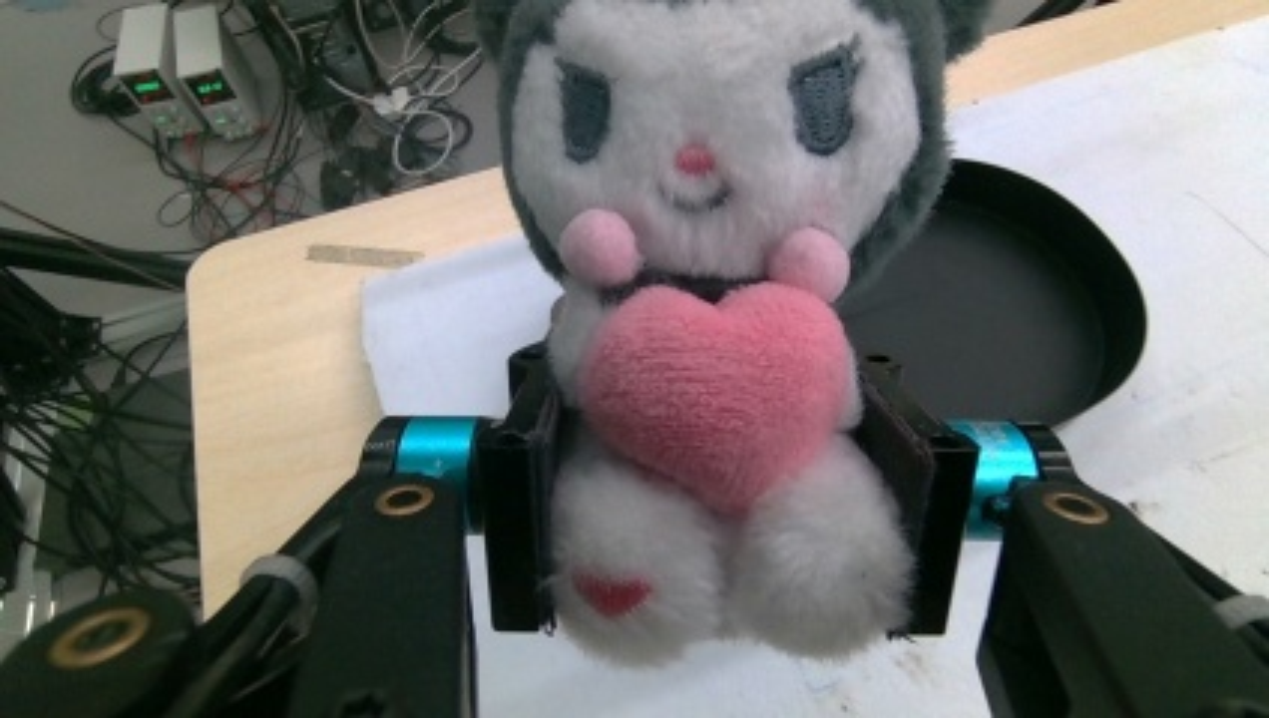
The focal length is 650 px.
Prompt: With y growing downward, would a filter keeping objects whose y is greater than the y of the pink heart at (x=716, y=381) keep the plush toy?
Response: no

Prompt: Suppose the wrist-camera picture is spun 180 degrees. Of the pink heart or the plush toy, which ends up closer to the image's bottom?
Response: the plush toy

